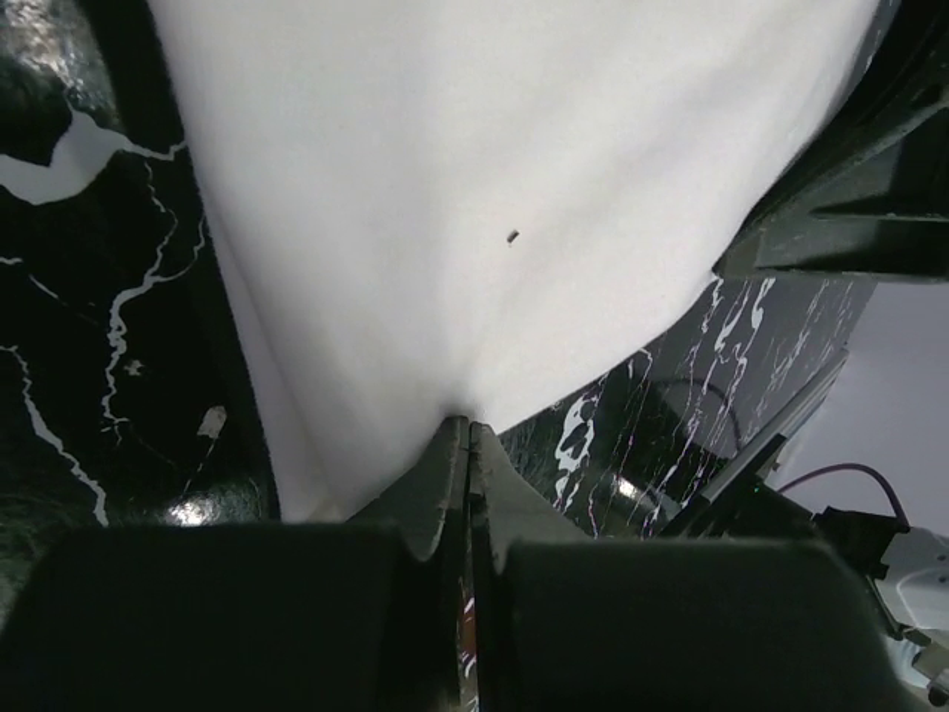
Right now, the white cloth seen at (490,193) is 2.4 in from the gripper tips.
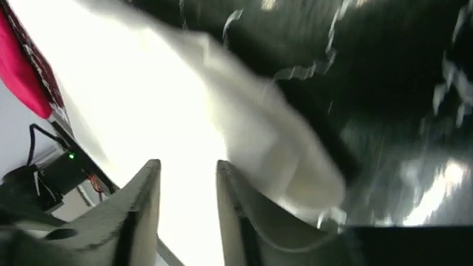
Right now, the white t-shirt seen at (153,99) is 1.7 in from the gripper tips.
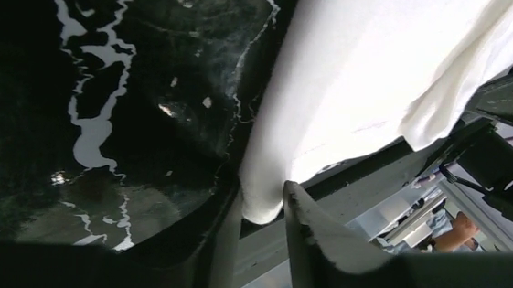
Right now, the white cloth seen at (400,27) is 3.2 in from the gripper tips.
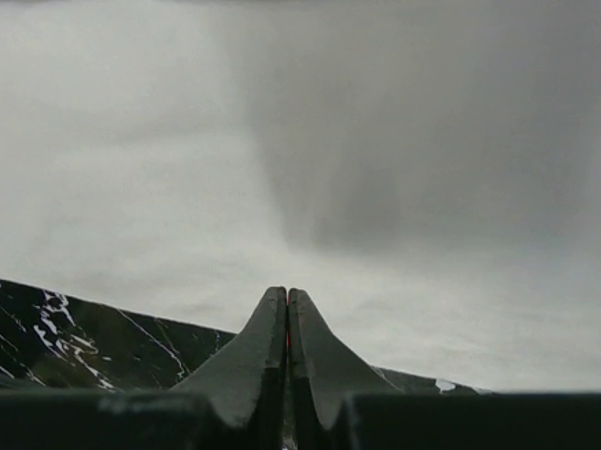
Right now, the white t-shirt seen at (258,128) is 1.9 in from the gripper tips.
